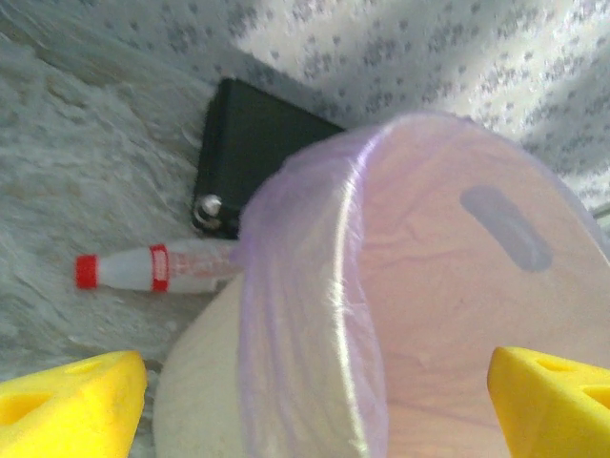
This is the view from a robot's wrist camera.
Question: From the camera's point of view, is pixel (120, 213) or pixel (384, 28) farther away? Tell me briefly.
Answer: Looks like pixel (384, 28).

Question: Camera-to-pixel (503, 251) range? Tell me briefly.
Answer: Around 31.0 cm.

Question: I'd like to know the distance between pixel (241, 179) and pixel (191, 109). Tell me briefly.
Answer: About 15.8 cm.

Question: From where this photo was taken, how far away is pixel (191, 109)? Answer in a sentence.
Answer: I'd say 49.6 cm.

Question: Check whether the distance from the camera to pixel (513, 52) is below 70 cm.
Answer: yes

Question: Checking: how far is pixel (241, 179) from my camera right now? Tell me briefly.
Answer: About 41.3 cm from the camera.

